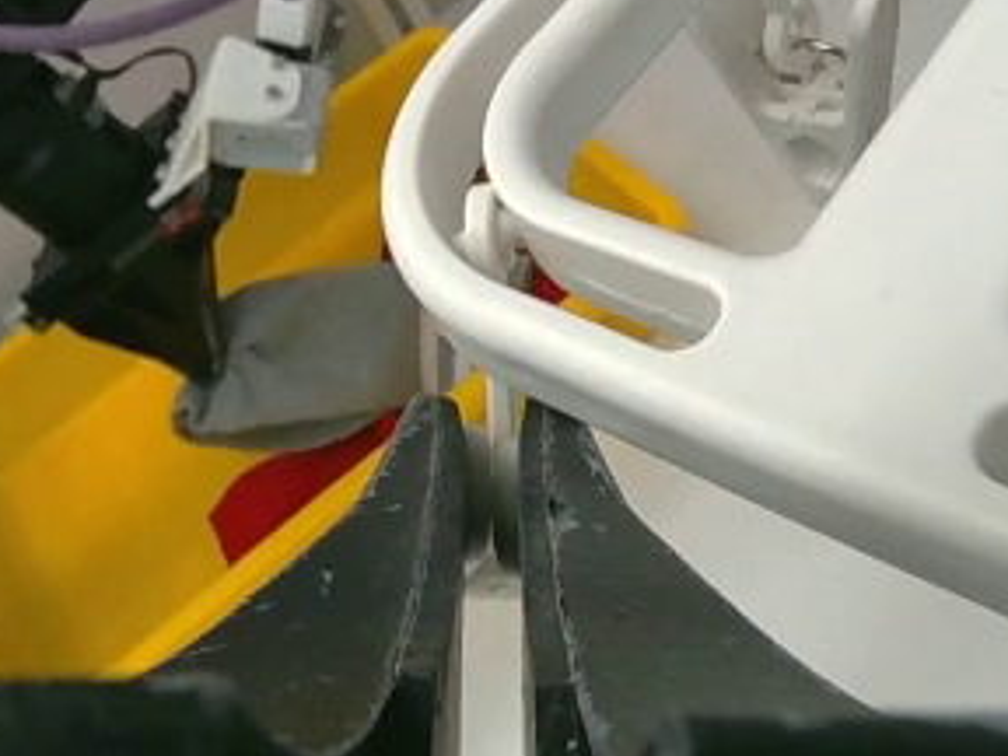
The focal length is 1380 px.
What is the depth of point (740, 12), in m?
0.185
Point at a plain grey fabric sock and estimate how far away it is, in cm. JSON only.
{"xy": [320, 344], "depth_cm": 64.0}
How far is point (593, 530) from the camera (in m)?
0.104
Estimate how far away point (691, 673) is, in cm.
7.8
